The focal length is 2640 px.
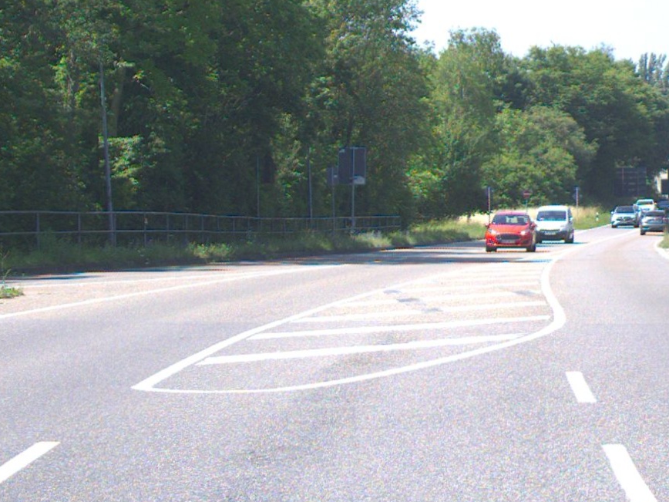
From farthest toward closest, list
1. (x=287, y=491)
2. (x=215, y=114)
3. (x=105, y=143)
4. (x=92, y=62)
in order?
(x=215, y=114) > (x=105, y=143) > (x=92, y=62) > (x=287, y=491)

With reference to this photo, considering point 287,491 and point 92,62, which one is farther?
point 92,62

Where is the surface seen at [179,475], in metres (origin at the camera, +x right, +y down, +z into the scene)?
(-0.79, 1.14, 13.54)

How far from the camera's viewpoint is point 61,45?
2483 inches

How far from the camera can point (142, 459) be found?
565 inches

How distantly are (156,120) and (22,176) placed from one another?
14407 mm

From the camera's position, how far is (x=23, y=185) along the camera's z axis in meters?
63.2

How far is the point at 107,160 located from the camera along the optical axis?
229ft

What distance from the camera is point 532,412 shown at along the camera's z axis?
57.0 feet

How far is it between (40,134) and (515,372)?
42.1m

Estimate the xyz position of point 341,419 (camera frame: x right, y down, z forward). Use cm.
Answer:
(5, 107, 1696)

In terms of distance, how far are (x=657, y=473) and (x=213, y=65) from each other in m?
63.9

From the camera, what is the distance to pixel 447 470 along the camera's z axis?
13875mm

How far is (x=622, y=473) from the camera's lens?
1373cm

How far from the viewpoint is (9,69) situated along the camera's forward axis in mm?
63142

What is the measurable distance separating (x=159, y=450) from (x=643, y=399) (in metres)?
4.90

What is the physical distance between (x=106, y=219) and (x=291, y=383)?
4829cm

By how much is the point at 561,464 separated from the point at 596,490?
1123 millimetres

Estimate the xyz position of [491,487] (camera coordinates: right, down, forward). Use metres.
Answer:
(0.77, 1.16, 13.03)

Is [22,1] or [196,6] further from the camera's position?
[196,6]

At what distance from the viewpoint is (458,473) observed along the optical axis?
538 inches

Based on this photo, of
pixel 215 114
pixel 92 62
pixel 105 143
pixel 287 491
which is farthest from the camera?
pixel 215 114

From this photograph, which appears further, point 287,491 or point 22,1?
point 22,1
